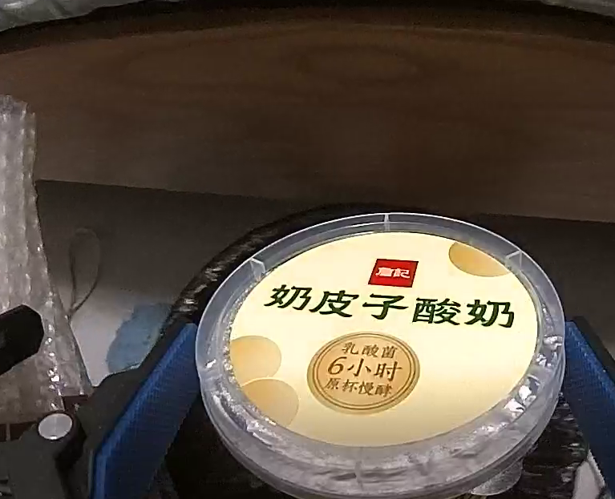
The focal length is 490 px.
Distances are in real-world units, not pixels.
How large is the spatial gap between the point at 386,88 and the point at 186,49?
8.8 cm

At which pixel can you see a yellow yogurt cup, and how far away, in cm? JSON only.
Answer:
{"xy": [384, 340], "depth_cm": 10.8}

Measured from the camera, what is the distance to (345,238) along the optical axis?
0.138 m

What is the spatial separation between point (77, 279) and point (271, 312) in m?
0.641

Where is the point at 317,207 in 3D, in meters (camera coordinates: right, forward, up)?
(0.006, 0.329, 0.028)

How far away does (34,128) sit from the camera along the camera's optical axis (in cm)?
20.9

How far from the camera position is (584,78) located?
0.160m

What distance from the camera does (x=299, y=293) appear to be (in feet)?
0.407

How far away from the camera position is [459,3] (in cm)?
14.7

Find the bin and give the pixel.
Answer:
(212, 283)

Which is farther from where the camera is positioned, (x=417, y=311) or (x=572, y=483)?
(x=572, y=483)

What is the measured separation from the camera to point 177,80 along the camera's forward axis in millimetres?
218

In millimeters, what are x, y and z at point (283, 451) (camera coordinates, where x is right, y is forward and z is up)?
(-6, 91, -40)

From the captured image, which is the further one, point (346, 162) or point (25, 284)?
point (346, 162)

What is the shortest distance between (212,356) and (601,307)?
0.526 meters

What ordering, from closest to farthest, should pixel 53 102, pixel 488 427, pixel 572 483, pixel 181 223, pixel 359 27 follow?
pixel 488 427 < pixel 359 27 < pixel 572 483 < pixel 53 102 < pixel 181 223

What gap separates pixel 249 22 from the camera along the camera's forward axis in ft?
0.561

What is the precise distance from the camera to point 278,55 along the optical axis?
0.189 meters

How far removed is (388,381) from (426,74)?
0.131 metres
